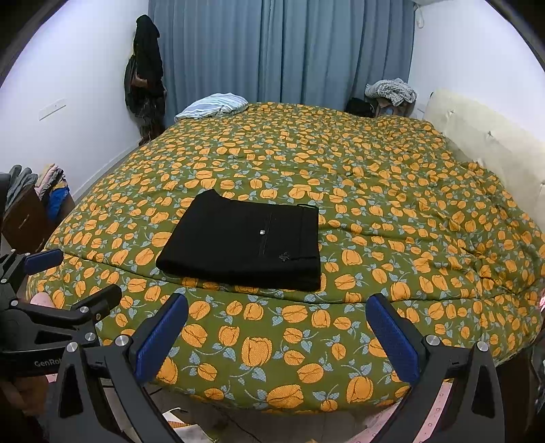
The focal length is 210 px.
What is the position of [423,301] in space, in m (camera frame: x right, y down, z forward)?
(0.312, 0.143, 0.346)

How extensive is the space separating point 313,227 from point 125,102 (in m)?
2.711

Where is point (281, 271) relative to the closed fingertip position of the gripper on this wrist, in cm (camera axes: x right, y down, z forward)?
(0.8, 2.9, 23.3)

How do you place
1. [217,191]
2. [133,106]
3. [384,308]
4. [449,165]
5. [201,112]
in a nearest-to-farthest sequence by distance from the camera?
[384,308] → [217,191] → [449,165] → [201,112] → [133,106]

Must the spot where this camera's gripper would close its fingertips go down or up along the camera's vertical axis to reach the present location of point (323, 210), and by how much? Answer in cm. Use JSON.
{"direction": "up", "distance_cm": 9.9}

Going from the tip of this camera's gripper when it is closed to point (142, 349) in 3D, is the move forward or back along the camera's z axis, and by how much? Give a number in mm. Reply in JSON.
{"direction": "back", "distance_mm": 65}

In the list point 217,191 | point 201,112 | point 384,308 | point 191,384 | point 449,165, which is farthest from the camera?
point 201,112

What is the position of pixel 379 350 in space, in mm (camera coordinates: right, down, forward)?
(176, 197, 285)

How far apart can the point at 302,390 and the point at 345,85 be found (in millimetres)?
2454

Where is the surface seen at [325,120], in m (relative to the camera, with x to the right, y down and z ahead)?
(0.333, -0.768, 1.248)

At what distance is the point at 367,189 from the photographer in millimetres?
646

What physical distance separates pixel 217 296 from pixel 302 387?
8.36 inches

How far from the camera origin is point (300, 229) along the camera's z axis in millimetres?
426

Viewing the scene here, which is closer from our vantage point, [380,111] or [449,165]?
[449,165]

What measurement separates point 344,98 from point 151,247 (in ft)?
7.638

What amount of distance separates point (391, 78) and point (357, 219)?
2.415 m

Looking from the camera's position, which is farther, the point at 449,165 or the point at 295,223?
the point at 449,165

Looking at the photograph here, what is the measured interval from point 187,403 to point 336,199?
875 millimetres

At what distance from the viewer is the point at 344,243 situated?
18.81 inches

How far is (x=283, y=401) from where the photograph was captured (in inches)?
9.30

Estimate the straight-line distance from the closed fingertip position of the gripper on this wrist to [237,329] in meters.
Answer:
0.224

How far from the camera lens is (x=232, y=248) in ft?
1.281

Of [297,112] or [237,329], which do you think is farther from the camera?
[297,112]

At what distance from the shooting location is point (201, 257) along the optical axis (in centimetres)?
37.0

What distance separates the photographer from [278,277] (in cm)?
36.6

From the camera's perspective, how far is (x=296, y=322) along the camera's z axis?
32.7cm

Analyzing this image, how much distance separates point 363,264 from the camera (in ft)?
1.368
